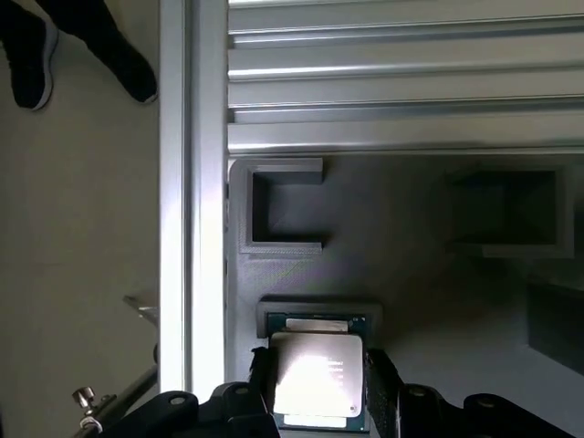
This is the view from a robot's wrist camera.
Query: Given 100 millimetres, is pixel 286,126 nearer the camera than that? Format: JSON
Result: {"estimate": false}
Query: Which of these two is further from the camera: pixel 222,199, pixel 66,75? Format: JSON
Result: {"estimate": "pixel 66,75"}
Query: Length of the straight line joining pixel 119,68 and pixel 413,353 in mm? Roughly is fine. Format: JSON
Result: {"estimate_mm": 1163}
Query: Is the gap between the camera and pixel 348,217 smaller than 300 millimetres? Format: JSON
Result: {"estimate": true}
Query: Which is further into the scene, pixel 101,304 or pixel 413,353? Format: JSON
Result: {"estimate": "pixel 101,304"}
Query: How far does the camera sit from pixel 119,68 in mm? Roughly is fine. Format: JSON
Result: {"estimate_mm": 1047}
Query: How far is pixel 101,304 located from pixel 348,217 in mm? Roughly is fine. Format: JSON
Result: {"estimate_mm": 1127}
